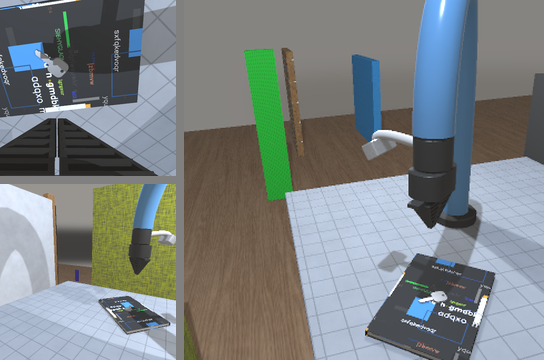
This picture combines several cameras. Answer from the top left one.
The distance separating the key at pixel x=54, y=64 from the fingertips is 12 centimetres.
